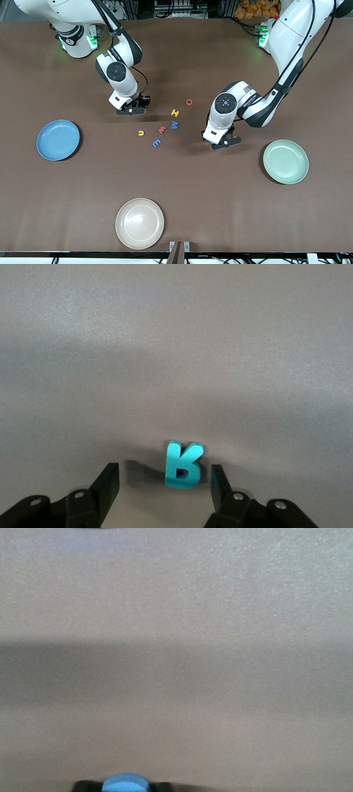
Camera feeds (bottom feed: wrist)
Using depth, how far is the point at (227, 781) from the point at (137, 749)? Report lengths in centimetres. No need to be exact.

5

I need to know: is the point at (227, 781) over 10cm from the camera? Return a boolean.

true

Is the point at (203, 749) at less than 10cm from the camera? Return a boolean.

false

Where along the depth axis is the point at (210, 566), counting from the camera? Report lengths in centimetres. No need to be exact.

14

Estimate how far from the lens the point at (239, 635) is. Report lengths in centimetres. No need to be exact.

14

